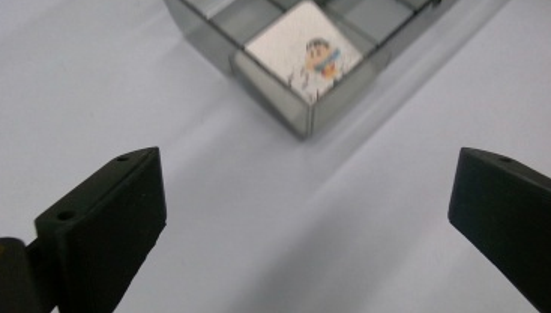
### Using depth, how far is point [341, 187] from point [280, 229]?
3.9 cm

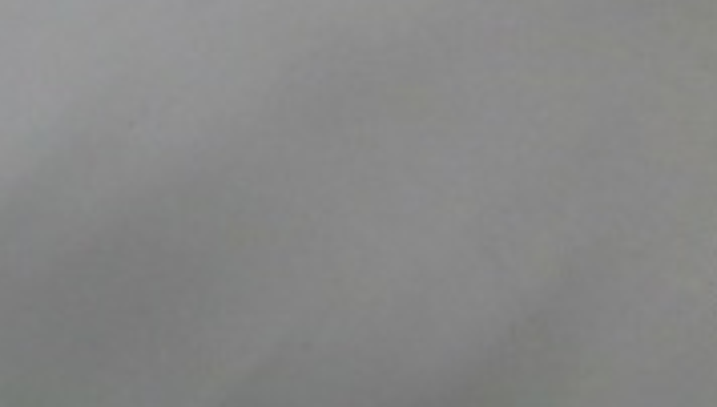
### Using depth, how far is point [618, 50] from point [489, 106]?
3.0 cm

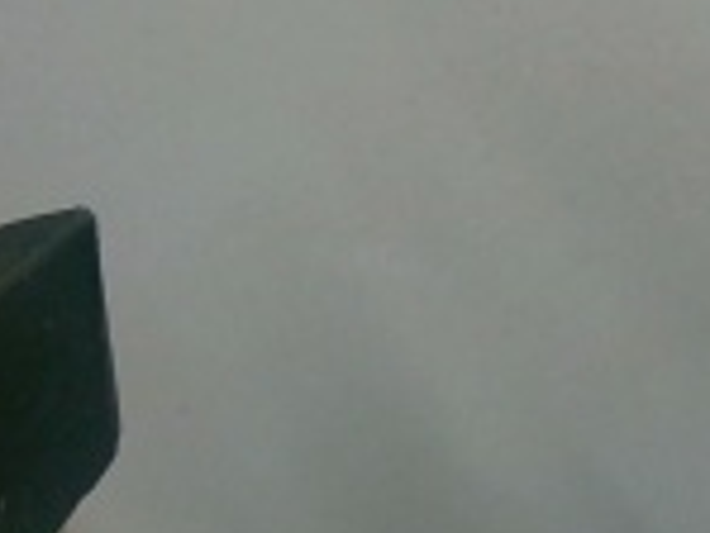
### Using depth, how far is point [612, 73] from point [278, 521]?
10.0 cm

